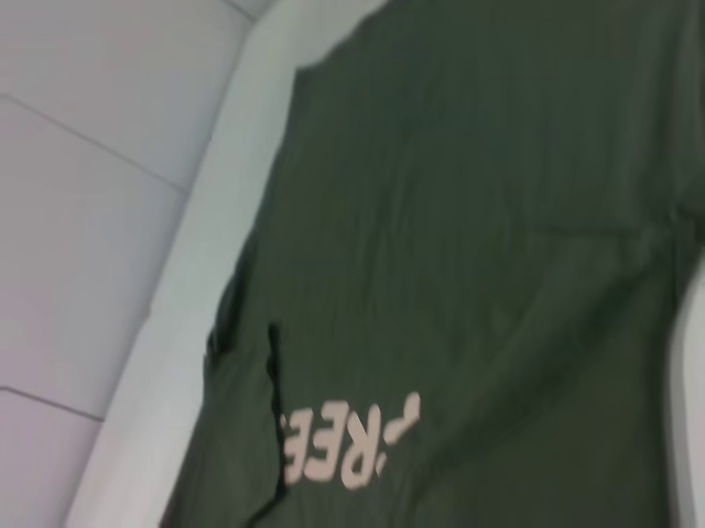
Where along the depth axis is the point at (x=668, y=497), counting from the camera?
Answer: around 9.8 inches
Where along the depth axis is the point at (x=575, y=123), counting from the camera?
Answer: around 15.3 inches
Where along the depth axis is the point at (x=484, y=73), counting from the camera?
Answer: around 19.7 inches
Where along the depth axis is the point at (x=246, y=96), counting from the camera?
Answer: around 42.3 inches
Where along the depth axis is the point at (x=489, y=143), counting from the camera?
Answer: around 17.8 inches
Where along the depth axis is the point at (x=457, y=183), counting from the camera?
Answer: around 18.2 inches
